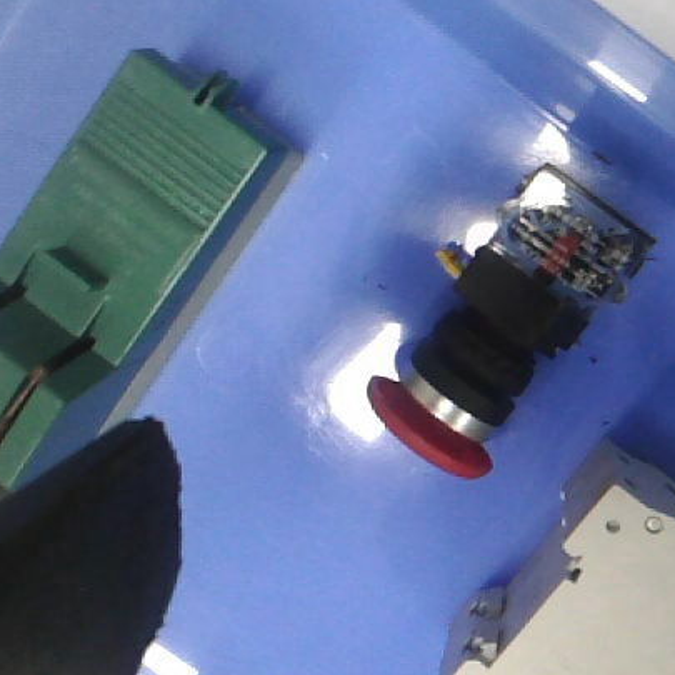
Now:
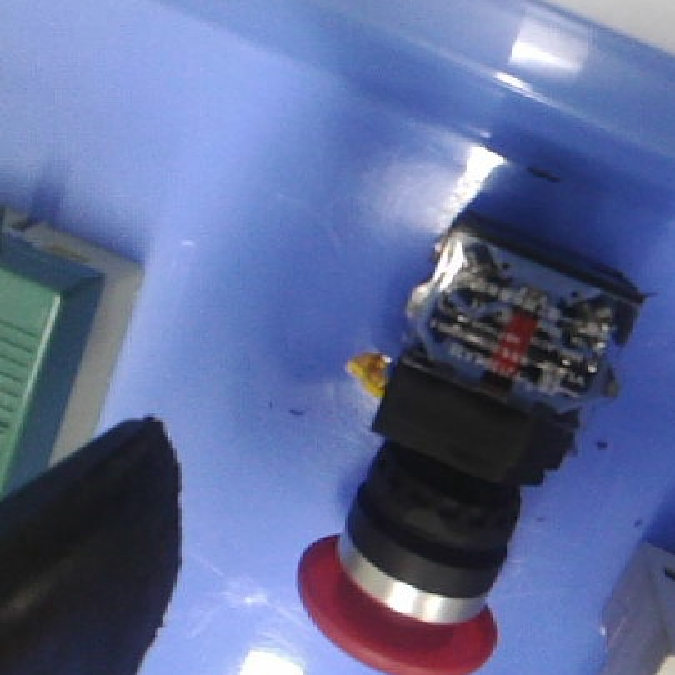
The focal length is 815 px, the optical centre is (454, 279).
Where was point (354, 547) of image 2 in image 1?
[415, 371]
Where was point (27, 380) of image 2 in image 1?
[226, 202]
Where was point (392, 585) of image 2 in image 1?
[439, 399]
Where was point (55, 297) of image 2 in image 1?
[263, 151]
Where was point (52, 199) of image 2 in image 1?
[253, 92]
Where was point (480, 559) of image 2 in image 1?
[501, 398]
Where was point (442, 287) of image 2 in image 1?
[524, 204]
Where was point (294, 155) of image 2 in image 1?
[433, 103]
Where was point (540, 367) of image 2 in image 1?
[575, 273]
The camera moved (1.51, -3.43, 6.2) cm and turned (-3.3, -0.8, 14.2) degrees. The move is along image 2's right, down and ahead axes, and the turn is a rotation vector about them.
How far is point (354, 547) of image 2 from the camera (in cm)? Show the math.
Same point in image 1: (415, 371)
Lens distortion: small
With the camera's turn undone = (415, 371) rotated by (3.3, 0.8, -14.2) degrees = (444, 329)
Disparity in y = 329 - 547 = -218 px
Pixels from centre = 329 - 279 = 50 px
Depth = (focal length * move down - pixels from centre * move ahead) / disparity = (815 * (-3.43) - 50 * 6.2) / (-218) = (-2795.45 - 310) / (-218) = -3105.45 / (-218) = 14.2 cm
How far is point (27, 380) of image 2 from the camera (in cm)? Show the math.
Same point in image 1: (226, 202)
Lens distortion: small
With the camera's turn undone = (226, 202) rotated by (3.3, 0.8, -14.2) degrees = (219, 212)
Disparity in x = 219 - 27 = 192 px
Pixels from centre = 219 - 454 = -235 px
Depth = (focal length * move right - pixels from centre * move ahead) / disparity = (815 * 1.51 - (-235) * 6.2) / 192 = (1230.65 - (-1457)) / 192 = 2687.65 / 192 = 14.0 cm
